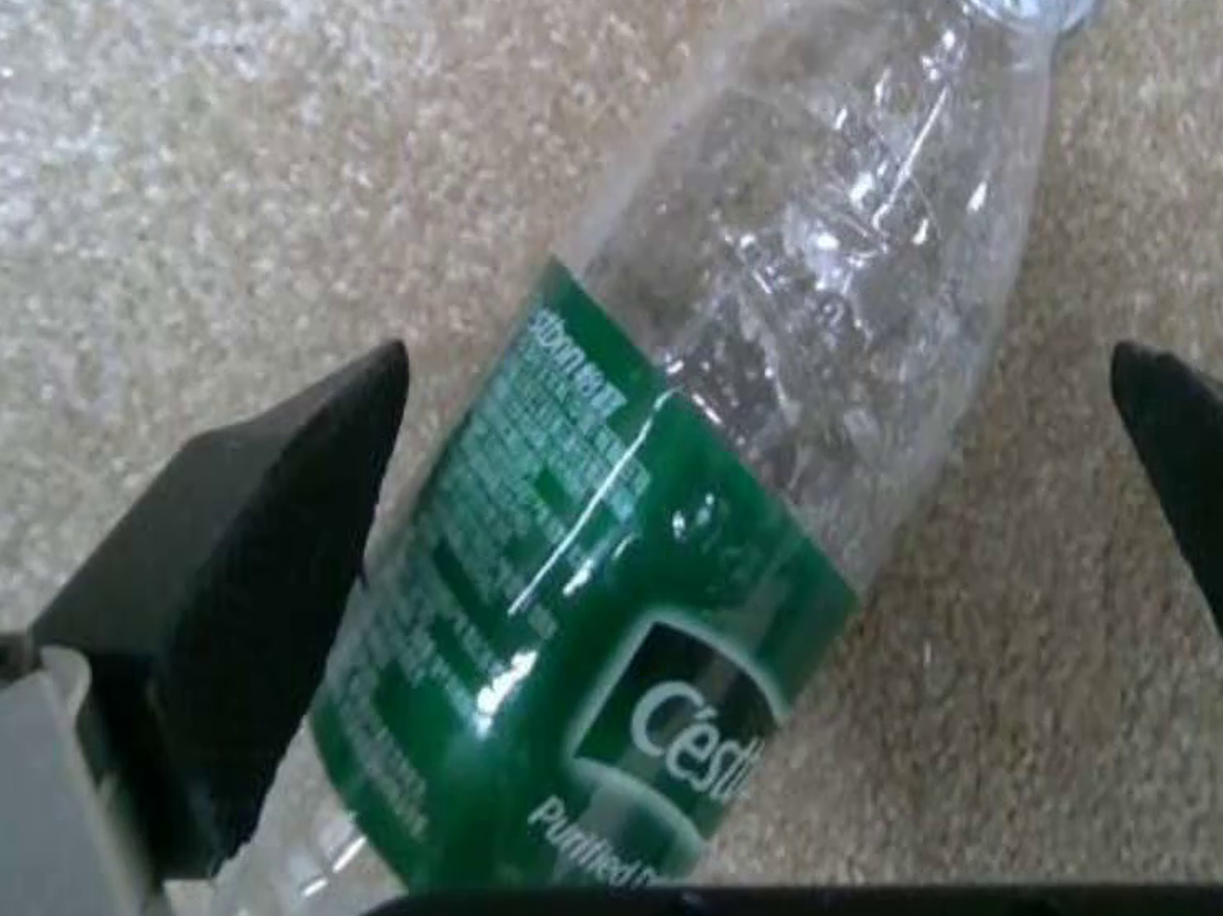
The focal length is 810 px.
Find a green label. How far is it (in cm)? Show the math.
Position in the image: (584, 636)
Opposite edges: (402, 526), (765, 742)
Size in pixels = sqrt((765 - 402)^2 + (742 - 526)^2) = 422 px
Real size: about 5.1 cm
Distance from the camera = focal length * real size / size in pixels = 810 * 5.1 / 422 = 9.8 cm
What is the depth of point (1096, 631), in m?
0.155
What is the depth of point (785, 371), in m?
0.103
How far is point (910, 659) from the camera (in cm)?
15.6
